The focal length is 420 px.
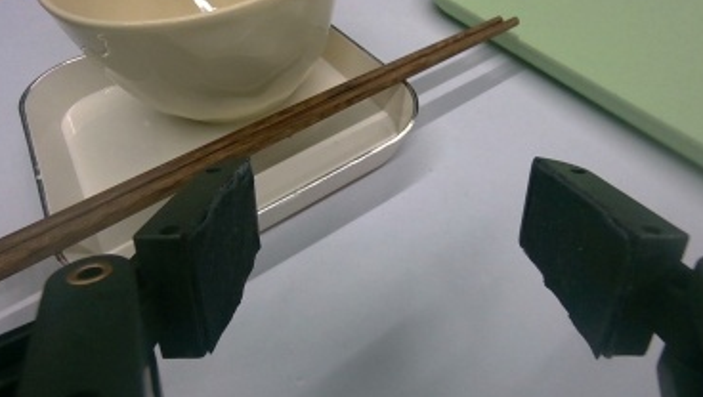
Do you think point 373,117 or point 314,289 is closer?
point 314,289

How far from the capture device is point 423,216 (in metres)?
0.162

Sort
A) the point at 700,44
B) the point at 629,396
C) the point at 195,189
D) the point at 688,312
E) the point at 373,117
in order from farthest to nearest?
the point at 700,44
the point at 373,117
the point at 629,396
the point at 195,189
the point at 688,312

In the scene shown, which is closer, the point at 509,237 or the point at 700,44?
the point at 509,237

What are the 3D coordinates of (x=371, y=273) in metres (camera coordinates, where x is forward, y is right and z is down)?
(0.148, 0.007, 0.027)

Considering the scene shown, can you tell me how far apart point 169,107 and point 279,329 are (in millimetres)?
105

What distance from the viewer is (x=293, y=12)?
0.502 feet

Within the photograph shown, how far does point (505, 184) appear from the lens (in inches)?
6.68

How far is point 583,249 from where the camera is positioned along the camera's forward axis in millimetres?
82

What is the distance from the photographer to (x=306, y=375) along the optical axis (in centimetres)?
12.8

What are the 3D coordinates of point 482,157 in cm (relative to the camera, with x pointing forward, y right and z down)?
(18.0, 5.7, -1.8)

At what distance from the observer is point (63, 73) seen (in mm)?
216

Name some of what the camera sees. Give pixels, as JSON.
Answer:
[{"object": "chopsticks", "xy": [247, 134]}]

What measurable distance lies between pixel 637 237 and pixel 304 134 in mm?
149

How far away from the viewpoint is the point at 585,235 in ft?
0.267

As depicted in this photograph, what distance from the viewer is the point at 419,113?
0.201 meters

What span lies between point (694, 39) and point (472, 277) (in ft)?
0.683

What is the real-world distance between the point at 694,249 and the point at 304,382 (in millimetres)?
145
